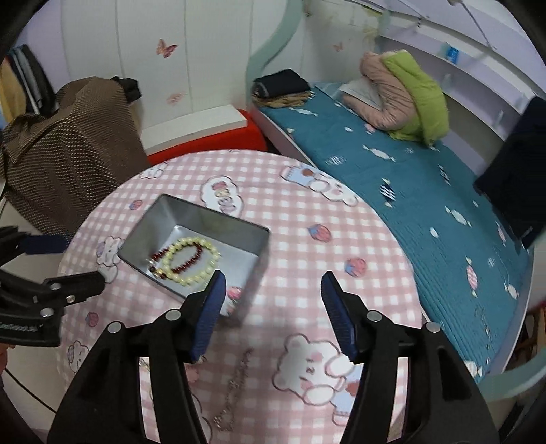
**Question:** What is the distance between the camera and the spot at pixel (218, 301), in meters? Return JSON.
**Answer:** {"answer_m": 0.101}

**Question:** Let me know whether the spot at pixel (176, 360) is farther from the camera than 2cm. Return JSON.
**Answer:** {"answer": true}

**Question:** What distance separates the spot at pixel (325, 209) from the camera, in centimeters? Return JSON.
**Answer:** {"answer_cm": 30.3}

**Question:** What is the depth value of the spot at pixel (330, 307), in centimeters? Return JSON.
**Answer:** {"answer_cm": 9.7}

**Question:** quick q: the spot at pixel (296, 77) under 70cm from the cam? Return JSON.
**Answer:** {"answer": false}

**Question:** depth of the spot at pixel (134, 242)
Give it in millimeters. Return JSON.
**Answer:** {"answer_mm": 199}

